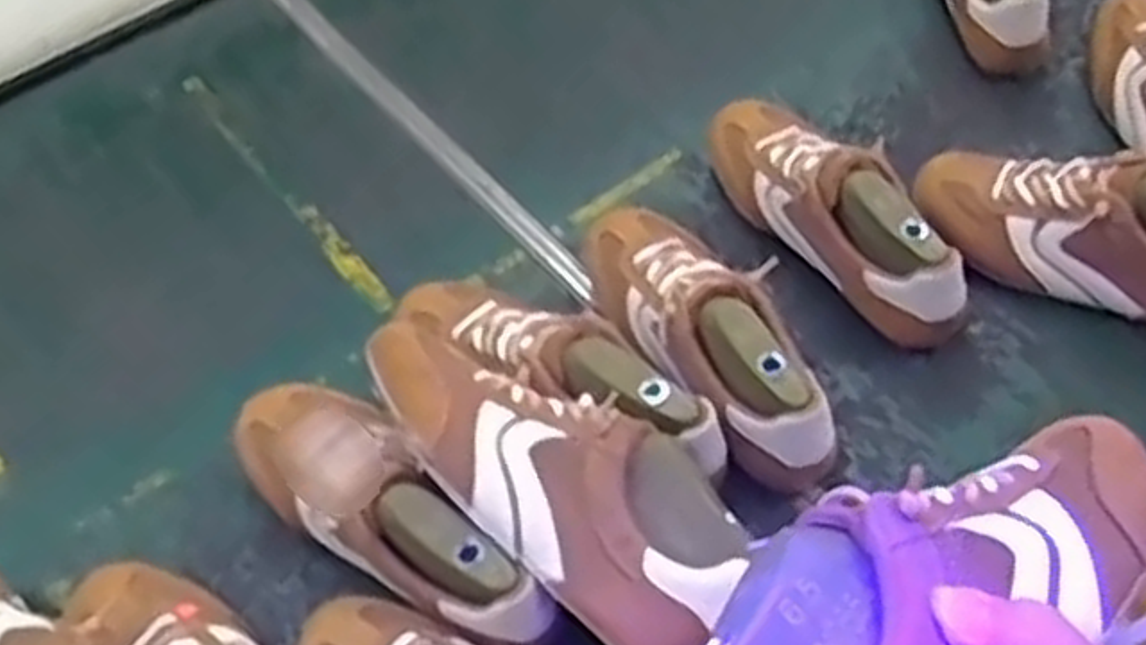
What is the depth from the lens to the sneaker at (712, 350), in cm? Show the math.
Opposite edges: (605, 211), (837, 471)
Actual span across the view ≈ 22.1 cm
Apparent span = sqrt((837 - 605)^2 + (471 - 211)^2) = 348 px
Focal length ≈ 1240 px
Depth = focal length * actual span / apparent span = 1240 * 22.1 / 348 = 78.7 cm
